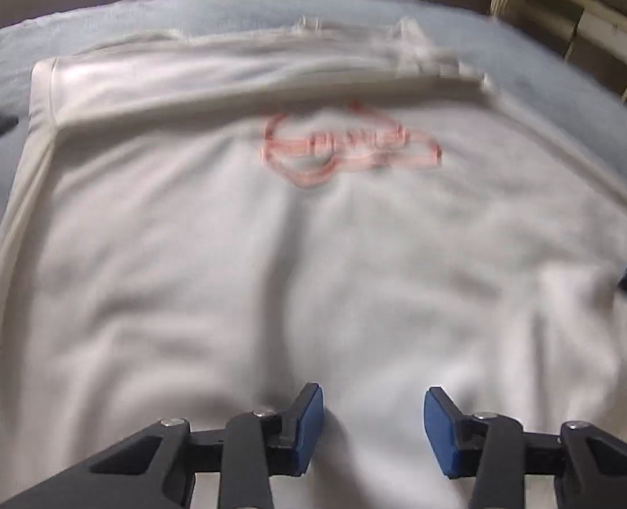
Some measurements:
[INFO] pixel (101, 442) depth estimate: 16.3 cm
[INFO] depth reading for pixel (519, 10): 139.9 cm
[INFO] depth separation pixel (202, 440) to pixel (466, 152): 29.7 cm
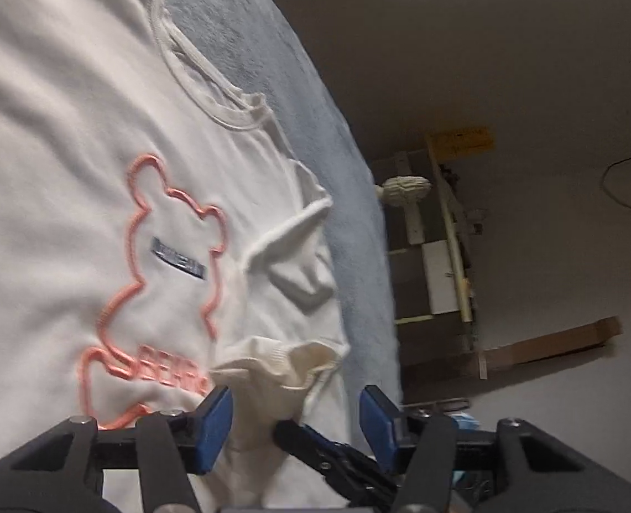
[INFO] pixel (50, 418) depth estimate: 14.0 cm
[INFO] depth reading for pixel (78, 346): 16.6 cm
